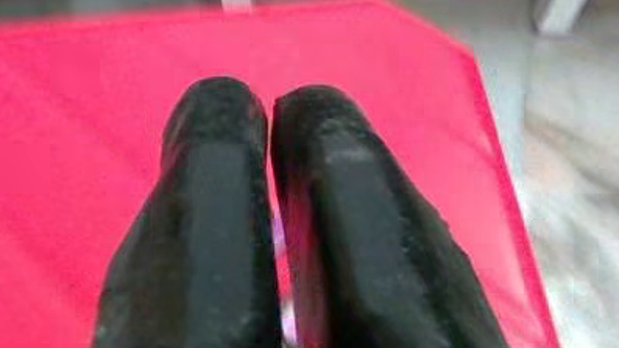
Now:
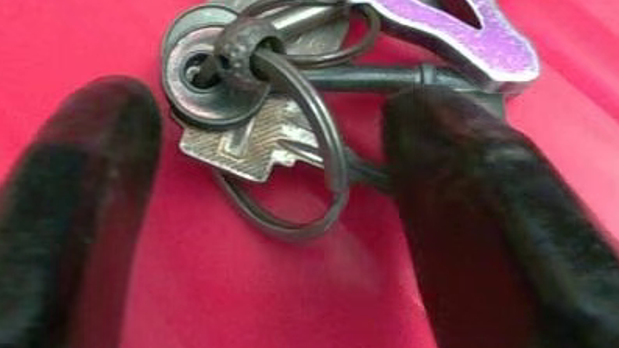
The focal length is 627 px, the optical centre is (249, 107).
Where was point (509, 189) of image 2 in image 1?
on the gripper
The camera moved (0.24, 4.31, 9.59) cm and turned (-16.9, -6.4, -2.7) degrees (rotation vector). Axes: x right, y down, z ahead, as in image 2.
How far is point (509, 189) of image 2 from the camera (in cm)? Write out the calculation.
Same point in image 1: it moves with the camera, so can't triangulate
Estimated depth ≈ 6.5 cm
